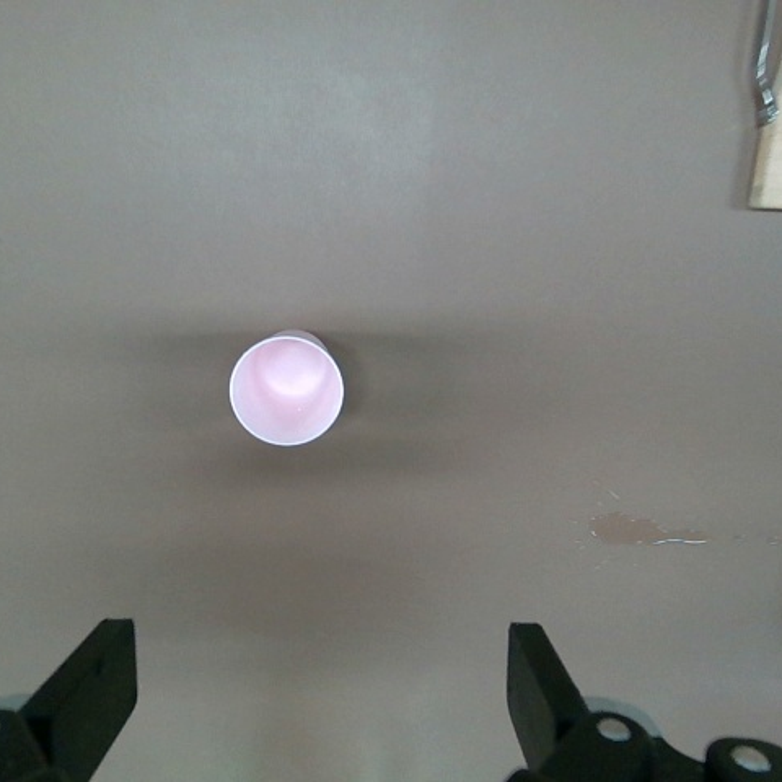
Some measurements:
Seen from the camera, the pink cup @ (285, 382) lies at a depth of 50.1 cm.
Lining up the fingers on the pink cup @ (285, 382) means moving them 5.3 cm left and 4.5 cm up.
